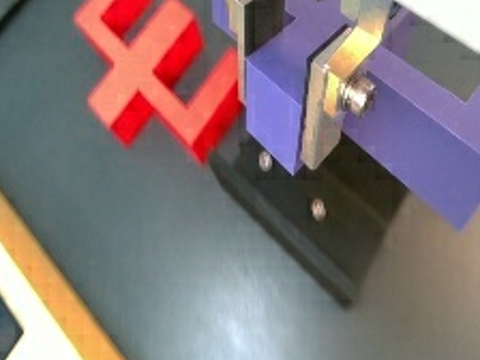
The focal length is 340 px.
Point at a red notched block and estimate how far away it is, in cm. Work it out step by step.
Position in the image: (144, 73)
Edges: (80, 8), (221, 133)
Apparent span = √((221 - 80)² + (133 - 8)²) = 188 px
True span ≈ 16.0 cm
Distance = focal length · true span / apparent span = 340 · 16.0 / 188 = 28.9 cm
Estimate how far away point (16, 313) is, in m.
0.21
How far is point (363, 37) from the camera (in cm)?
11.6
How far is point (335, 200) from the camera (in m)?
0.26
